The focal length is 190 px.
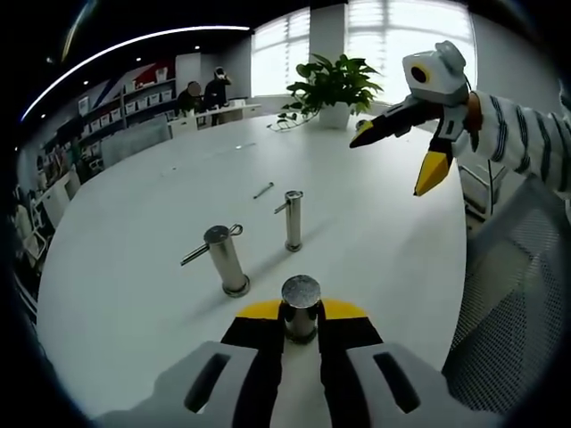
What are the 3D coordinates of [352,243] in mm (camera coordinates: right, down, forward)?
(61, 29, 203)

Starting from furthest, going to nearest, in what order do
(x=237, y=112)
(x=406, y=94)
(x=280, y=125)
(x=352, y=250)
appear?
1. (x=237, y=112)
2. (x=406, y=94)
3. (x=280, y=125)
4. (x=352, y=250)

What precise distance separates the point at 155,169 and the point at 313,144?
1.533ft

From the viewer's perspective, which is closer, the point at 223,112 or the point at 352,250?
the point at 352,250

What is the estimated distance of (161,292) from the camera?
139mm

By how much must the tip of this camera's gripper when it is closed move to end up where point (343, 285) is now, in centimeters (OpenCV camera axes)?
(3.7, 0.3, 4.4)

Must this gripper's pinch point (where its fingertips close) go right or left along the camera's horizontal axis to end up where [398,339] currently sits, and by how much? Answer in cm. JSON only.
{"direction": "right", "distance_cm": 7.7}

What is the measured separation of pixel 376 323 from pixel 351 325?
7.7cm

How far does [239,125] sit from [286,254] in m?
0.909

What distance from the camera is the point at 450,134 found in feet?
0.425

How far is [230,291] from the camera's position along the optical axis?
0.147 meters

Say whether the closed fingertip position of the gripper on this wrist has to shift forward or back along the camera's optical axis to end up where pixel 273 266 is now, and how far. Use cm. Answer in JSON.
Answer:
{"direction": "forward", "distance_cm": 6.2}

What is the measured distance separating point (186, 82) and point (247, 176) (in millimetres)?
5314

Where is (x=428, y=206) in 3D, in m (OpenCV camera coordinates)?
(0.226, -0.019, 0.270)

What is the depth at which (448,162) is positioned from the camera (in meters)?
0.130

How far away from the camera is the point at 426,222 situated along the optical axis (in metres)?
0.234

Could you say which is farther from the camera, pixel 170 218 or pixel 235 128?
pixel 235 128

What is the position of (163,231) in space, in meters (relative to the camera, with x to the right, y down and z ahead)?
(-0.185, 0.019, 0.212)

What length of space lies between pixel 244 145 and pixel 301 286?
52.6cm

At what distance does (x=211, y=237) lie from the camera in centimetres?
11.6

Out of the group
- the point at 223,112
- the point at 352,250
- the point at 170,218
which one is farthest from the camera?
the point at 223,112

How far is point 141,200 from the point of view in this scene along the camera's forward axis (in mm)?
279

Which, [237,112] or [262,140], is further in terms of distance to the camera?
[237,112]

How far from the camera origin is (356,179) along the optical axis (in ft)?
1.102

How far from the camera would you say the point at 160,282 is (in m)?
0.149

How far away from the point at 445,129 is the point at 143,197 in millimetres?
495

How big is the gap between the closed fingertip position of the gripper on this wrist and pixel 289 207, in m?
0.084
